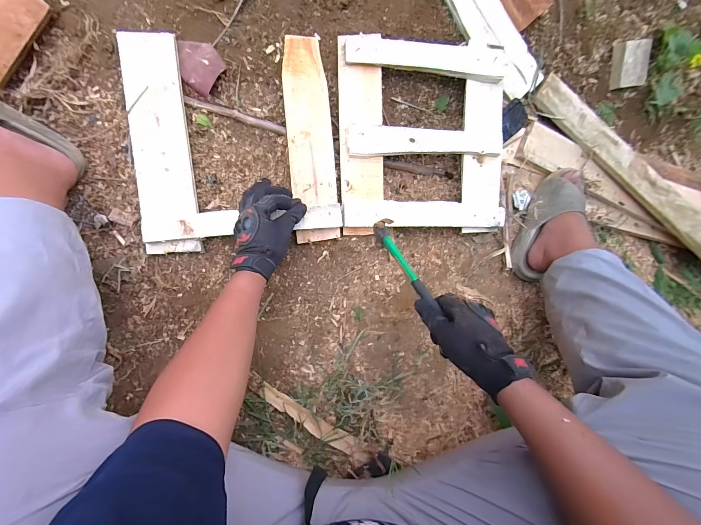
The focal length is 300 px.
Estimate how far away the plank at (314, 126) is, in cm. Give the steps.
Endpoints: (301, 36), (318, 241)
Real size ≈ 40.5 cm
Size in the image = √((318 - 301)² + (241 - 36)²) = 206 px
Distance = focal length × real size / size in the image = 300 × 40.5 / 206 = 59.0 cm
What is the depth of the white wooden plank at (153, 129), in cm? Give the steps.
Endpoints: (145, 33), (174, 253)
Real size ≈ 39.7 cm
Size in the image = √((174 - 145)² + (253 - 33)²) = 222 px
Distance = focal length × real size / size in the image = 300 × 39.7 / 222 = 53.6 cm
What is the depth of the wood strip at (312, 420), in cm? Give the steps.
Endpoints: (259, 390), (354, 449)
Real size ≈ 18.4 cm
Size in the image = √((354 - 259)² + (449 - 390)²) = 112 px
Distance = focal length × real size / size in the image = 300 × 18.4 / 112 = 49.3 cm
